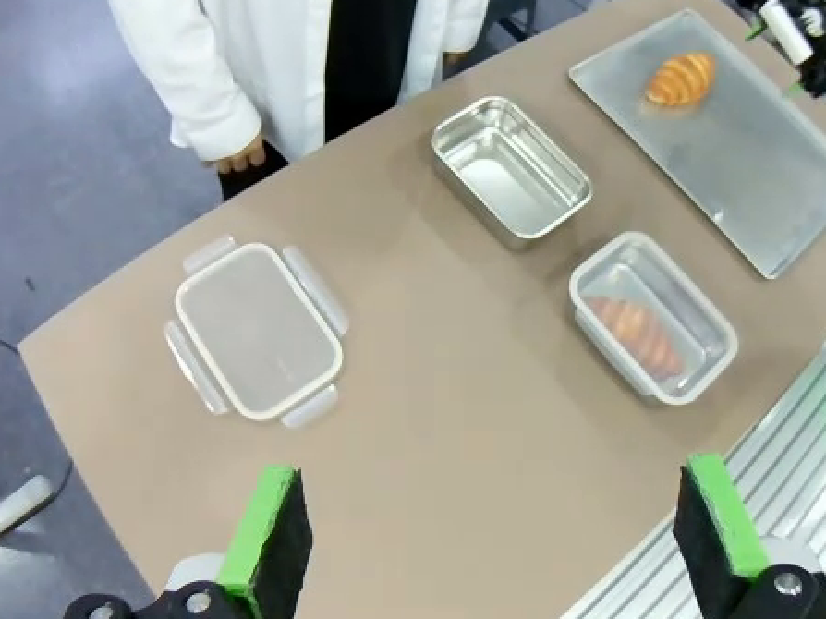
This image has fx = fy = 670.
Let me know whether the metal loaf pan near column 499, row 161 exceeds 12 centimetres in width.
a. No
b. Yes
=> b
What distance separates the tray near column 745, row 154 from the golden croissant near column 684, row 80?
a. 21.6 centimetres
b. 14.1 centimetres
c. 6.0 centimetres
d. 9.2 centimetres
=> b
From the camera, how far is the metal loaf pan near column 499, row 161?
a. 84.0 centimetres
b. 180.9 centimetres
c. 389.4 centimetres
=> a
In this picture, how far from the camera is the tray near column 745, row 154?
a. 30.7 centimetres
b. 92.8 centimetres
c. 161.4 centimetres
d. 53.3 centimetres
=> b
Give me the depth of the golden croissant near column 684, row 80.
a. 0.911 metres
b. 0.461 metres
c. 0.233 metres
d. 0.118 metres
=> a
